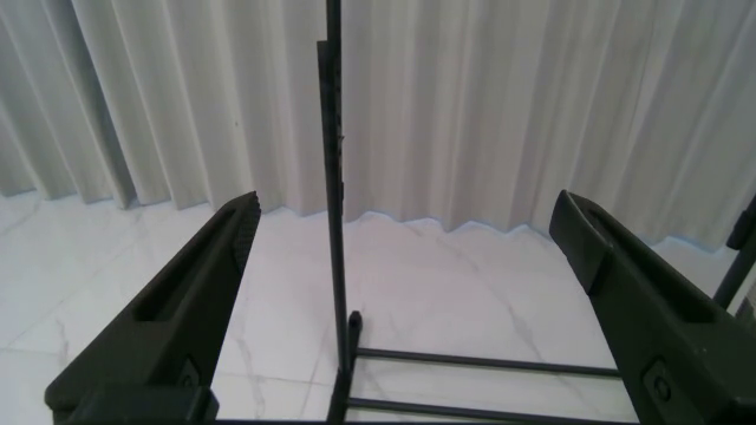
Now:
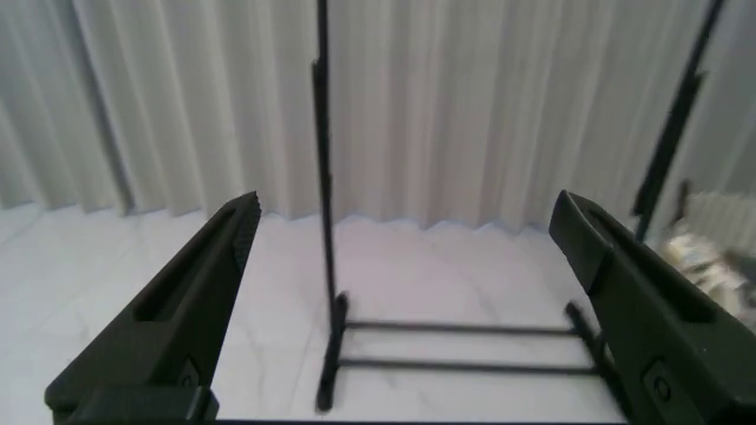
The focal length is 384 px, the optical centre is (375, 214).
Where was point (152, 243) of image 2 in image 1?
[152, 241]
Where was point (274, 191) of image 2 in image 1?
[285, 184]
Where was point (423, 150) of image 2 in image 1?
[452, 144]
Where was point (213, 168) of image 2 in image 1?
[218, 159]
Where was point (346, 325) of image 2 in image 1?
[358, 353]
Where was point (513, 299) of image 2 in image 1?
[552, 325]
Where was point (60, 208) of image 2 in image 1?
[61, 197]
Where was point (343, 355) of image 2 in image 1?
[353, 393]
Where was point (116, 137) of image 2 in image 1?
[114, 123]
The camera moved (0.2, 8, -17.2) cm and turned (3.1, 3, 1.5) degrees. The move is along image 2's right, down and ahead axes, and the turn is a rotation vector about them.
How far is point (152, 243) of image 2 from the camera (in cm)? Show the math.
Same point in image 1: (152, 241)
Lens distortion: small
Corrected for the turn = (152, 241) rotated by (-3.1, -3, -1.5) degrees = (124, 270)
Shift in x = 124 - 152 = -28 px
Pixels from centre = 124 - 375 = -251 px
Depth = (focal length * move right - pixels from centre * move ahead) / shift = (384 * 0.2 - (-251) * (-17.2)) / (-28) = (76.8 - 4317.2) / (-28) = -4240.4 / (-28) = 151.4 cm
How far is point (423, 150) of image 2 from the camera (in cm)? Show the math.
Same point in image 1: (452, 144)
Lens distortion: small
Corrected for the turn = (452, 144) rotated by (-3.1, -3, -1.5) degrees = (429, 164)
Shift in y = 164 - 150 = 14 px
Pixels from centre = 164 - 214 = -50 px
Depth = (focal length * move down - pixels from centre * move ahead) / shift = (384 * 8 - (-50) * (-17.2)) / 14 = (3072 - 860) / 14 = 2212 / 14 = 158.0 cm
